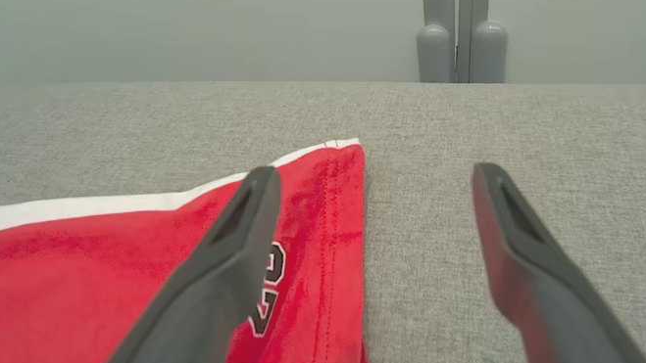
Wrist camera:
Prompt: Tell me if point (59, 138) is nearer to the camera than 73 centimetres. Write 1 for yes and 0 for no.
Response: 1

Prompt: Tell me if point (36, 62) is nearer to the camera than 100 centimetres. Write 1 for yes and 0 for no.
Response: 1

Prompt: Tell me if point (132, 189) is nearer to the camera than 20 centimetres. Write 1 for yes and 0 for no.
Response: 0

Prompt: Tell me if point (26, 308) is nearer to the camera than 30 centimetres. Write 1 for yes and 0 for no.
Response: 1

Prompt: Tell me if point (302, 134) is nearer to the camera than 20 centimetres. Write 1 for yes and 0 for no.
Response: 0

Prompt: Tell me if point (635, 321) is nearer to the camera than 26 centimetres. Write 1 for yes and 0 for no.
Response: 1

